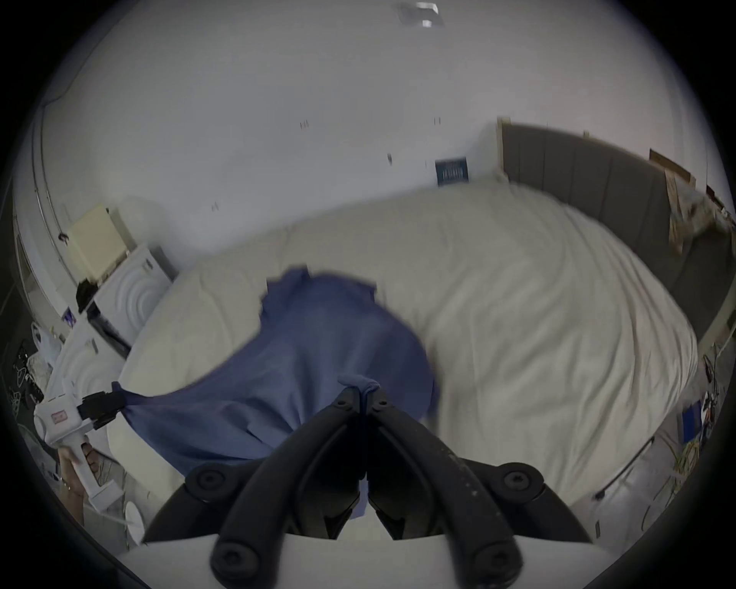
**Check: the point at column 454, row 402 nearer than 10 cm to camera? Reply YES or NO.**
NO

**Can you tell me whether the point at column 465, row 360 or the point at column 247, row 158 is closer to the camera?**
the point at column 465, row 360

**Quick one: depth of the point at column 275, row 191, in cm?**
95.9 cm

**From where this photo was taken, how far away is the point at column 257, row 211, in cm?**
101.7 cm

**By what amount is the point at column 505, row 222 deeper than the point at column 469, row 351, in cm?**
23.0 cm

**Checking: how far is the point at column 469, row 351 from the point at column 257, row 211, in cm?**
116.2 cm

